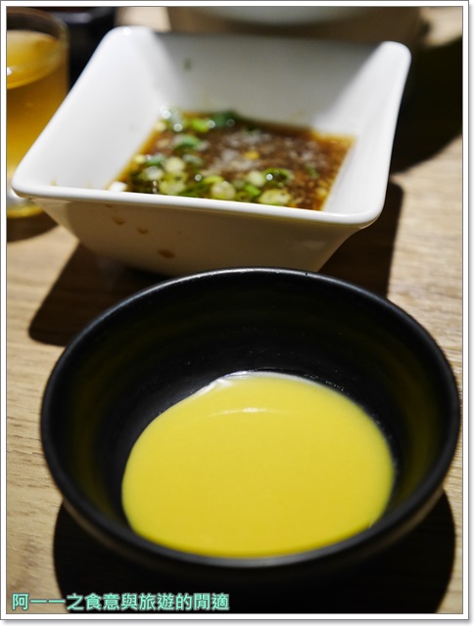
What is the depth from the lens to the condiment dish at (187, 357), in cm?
34.0
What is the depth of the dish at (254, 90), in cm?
44.3
